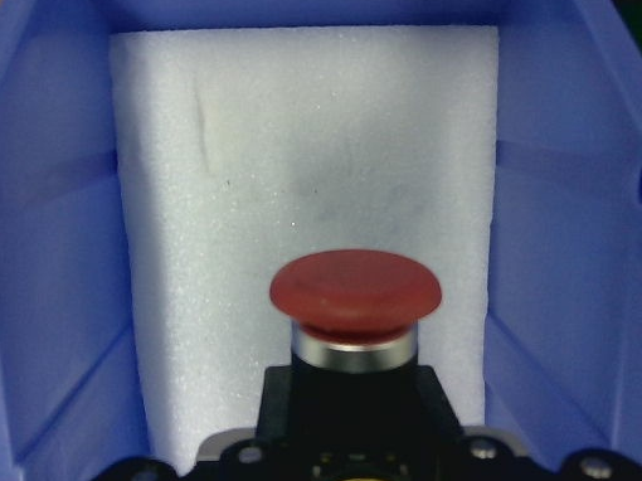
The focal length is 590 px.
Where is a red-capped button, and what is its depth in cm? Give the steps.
Position in the image: (359, 296)
Opposite edges: (271, 296), (441, 296)
Apparent span = 441 - 271 = 170 px
True span ≈ 4.1 cm
Distance = focal length * true span / apparent span = 590 * 4.1 / 170 = 14.2 cm
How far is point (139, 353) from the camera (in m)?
0.291
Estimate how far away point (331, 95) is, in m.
0.265
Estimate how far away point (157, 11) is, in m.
0.245
